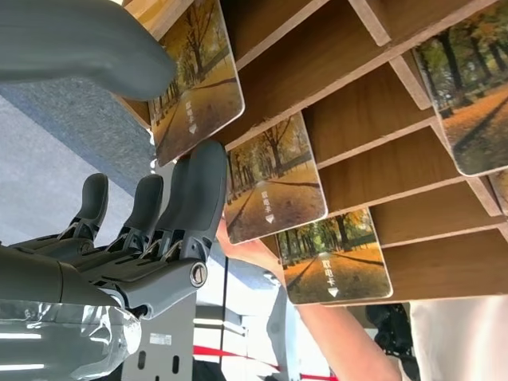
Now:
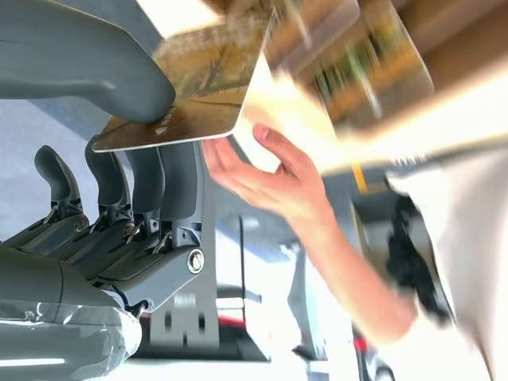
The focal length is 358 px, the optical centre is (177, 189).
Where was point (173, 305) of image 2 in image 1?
[148, 344]
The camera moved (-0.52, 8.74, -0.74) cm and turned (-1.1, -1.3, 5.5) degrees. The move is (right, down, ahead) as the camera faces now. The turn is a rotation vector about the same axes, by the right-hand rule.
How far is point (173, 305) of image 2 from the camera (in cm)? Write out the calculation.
Same point in image 1: (148, 344)
Lens distortion: small
Corrected for the turn = (148, 344) rotated by (1.1, 1.3, -5.5) degrees = (171, 337)
Parallax in y = 337 - 305 = 32 px
Pixels from centre = 337 - 189 = 148 px
Depth = (focal length * move down - pixels from centre * move ahead) / parallax = (358 * 8.74 - 148 * (-0.74)) / 32 = (3128.92 - (-109.52)) / 32 = 3238.44 / 32 = 101.2 cm
